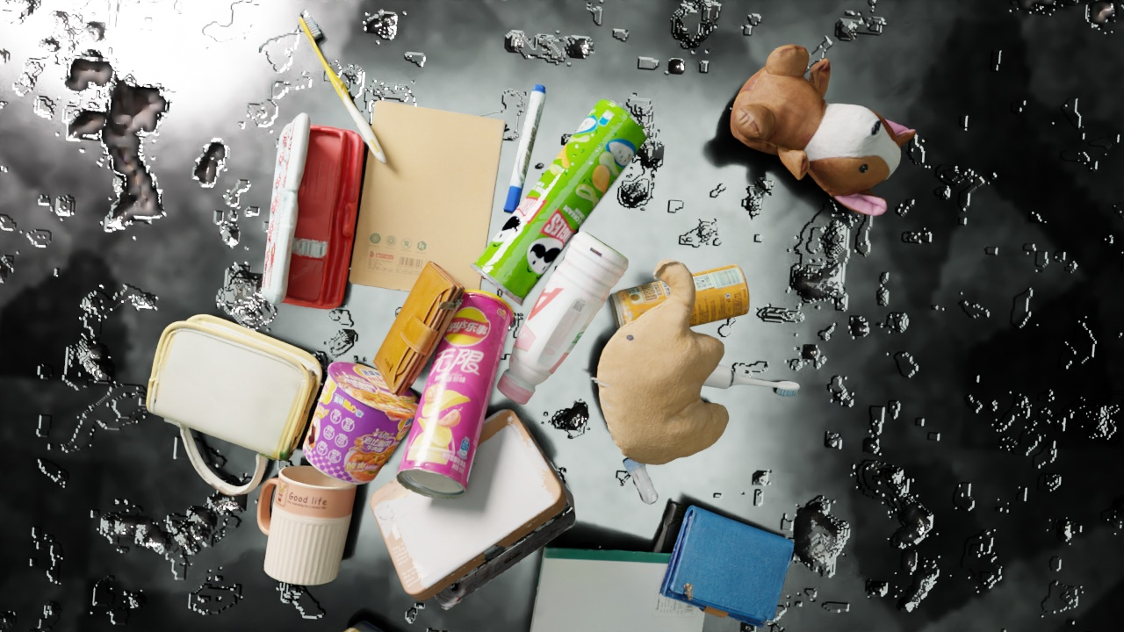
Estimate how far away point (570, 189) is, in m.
0.843
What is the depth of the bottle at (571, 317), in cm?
87.7
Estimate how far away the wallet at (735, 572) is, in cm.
89.4
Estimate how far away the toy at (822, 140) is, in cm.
86.8
